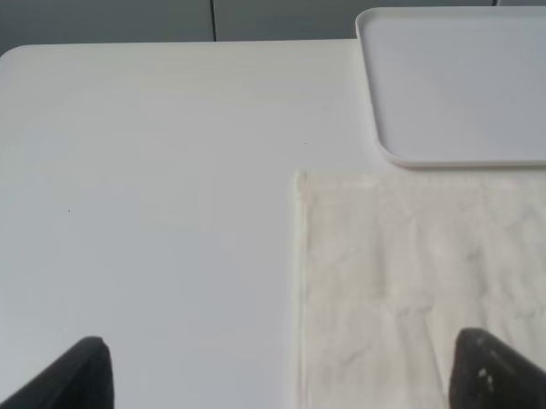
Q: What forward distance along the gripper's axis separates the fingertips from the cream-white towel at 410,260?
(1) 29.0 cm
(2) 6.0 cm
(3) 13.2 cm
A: (1)
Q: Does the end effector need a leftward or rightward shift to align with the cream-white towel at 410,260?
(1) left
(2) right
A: (2)
